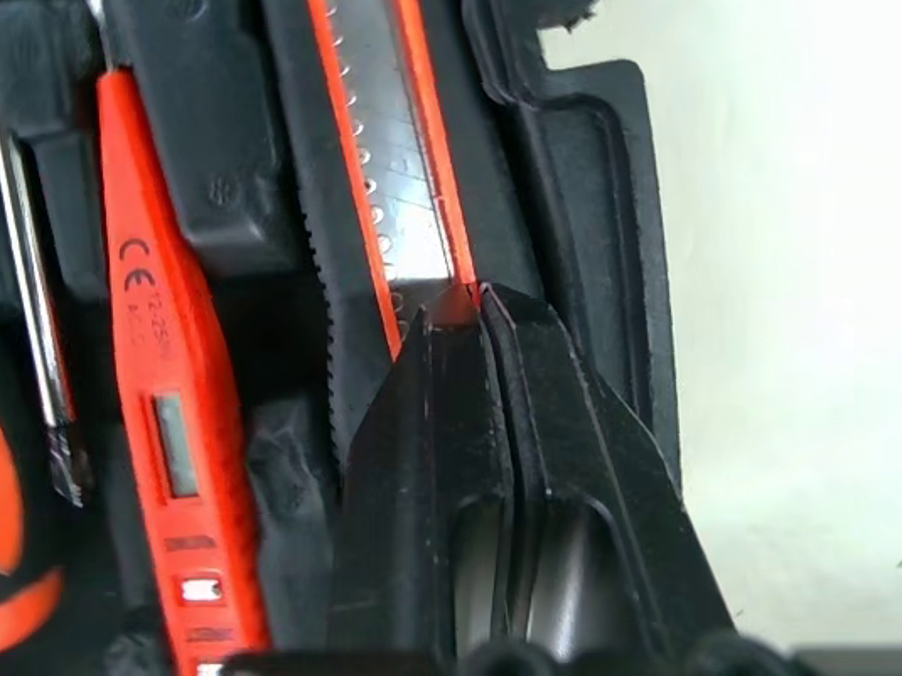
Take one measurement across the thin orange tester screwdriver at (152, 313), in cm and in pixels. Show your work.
Actual span ≈ 1.3 cm
Edges: (114, 320), (210, 304)
Apparent span = √((210 − 114)² + (320 − 304)²) = 97 px
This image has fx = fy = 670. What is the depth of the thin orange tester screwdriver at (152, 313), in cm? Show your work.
Distance = focal length × actual span / apparent span = 670 × 1.3 / 97 = 9.0 cm
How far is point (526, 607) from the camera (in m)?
0.064
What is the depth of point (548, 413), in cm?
6.7
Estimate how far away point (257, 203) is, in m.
0.095
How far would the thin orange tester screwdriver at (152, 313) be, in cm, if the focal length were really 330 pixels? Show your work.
Distance = focal length × actual span / apparent span = 330 × 1.3 / 97 = 4.4 cm
